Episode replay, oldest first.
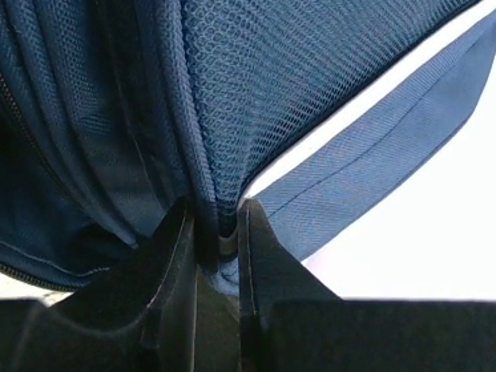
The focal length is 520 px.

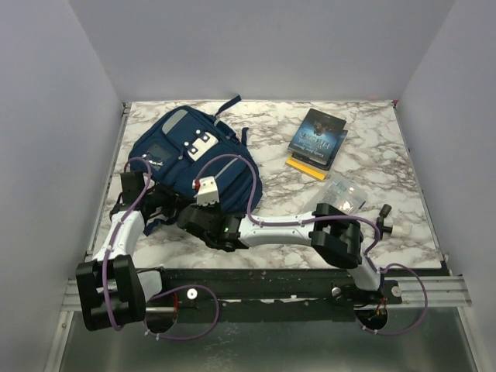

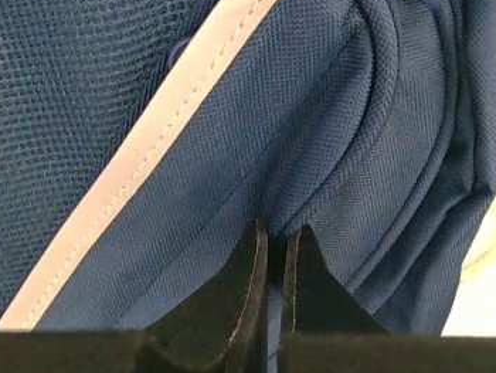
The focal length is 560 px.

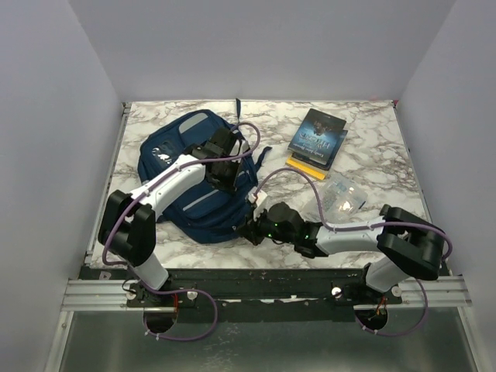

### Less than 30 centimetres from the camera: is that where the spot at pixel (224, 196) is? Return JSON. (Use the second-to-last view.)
{"answer": true}

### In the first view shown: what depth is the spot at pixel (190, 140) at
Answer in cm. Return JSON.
{"answer_cm": 11.5}

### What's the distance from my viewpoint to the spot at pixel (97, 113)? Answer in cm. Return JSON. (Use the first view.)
{"answer_cm": 12.3}

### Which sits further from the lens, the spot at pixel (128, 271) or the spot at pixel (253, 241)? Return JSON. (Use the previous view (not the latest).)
{"answer": "spot at pixel (128, 271)"}

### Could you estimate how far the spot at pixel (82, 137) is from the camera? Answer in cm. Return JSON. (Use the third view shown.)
{"answer_cm": 15.5}

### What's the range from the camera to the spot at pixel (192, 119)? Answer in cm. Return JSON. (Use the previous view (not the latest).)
{"answer_cm": 14.8}

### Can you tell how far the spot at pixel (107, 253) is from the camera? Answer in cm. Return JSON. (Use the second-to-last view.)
{"answer_cm": 16.8}

